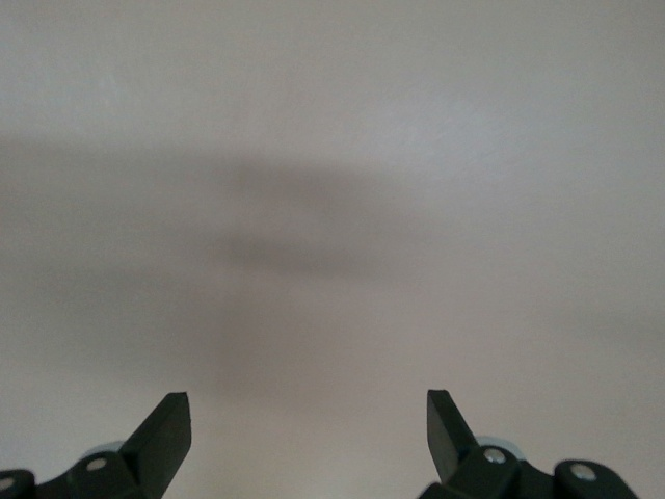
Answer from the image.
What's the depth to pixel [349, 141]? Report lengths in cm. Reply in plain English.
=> Pixel [349, 141] sits 42.7 centimeters from the camera.
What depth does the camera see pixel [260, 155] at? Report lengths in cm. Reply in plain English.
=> Pixel [260, 155] is at a depth of 44.0 centimeters.
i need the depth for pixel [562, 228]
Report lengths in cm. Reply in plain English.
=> Looking through the camera, pixel [562, 228] is about 42.5 centimeters away.
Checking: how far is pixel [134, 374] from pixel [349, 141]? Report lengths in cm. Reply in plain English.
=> A straight line from pixel [134, 374] to pixel [349, 141] would be 40.4 centimeters long.
